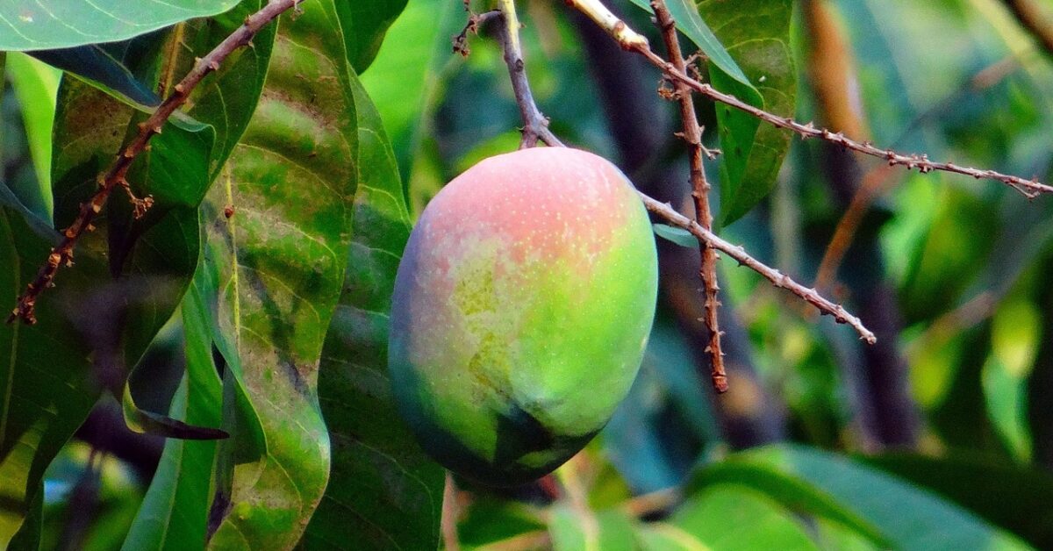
Quick check: how far is the thin branch @ (759,266) from the mango @ (521,312) (m)? A rough figure will do. Digits only.
0.08
What's the actual width across the mango @ (521,312) (m)? A rough figure will do. Digits only.
0.08
depth of the thin branch @ (759,266)
Measure in m. A rough figure will do. Digits only.
0.59
Find the distance between the mango @ (521,312) and the camera. Measure in m. A rough figure will do. Digits only.
0.56
